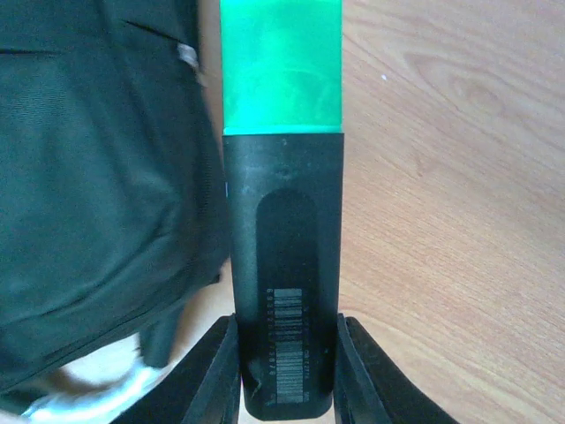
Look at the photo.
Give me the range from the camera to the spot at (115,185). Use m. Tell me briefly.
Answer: Roughly 0.149 meters.
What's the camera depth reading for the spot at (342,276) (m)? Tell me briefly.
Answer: That's 0.254 meters.
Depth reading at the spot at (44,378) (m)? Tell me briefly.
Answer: Approximately 0.252 meters.
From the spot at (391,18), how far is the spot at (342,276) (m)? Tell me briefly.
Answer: ~0.206 meters
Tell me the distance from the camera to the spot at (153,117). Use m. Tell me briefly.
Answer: Maybe 0.161 meters.
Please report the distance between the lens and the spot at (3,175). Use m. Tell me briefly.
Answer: Roughly 0.145 meters.
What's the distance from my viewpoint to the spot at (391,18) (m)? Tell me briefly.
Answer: Close to 0.272 meters.
